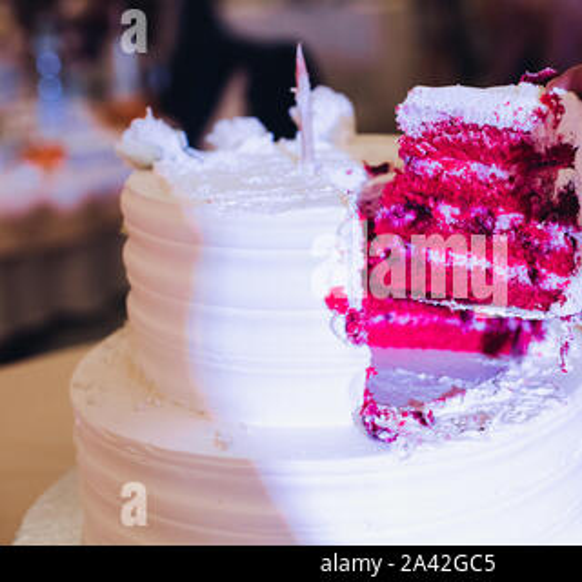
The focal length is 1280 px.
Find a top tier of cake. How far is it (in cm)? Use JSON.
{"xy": [240, 273], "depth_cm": 64.1}
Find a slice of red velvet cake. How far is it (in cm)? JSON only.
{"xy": [495, 199], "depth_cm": 68.6}
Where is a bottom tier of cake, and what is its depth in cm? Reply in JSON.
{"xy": [326, 471], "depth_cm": 62.3}
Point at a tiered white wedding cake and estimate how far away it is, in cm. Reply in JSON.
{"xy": [293, 375], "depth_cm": 65.0}
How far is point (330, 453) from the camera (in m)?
0.629
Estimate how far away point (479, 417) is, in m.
0.657
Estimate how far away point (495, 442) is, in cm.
64.0
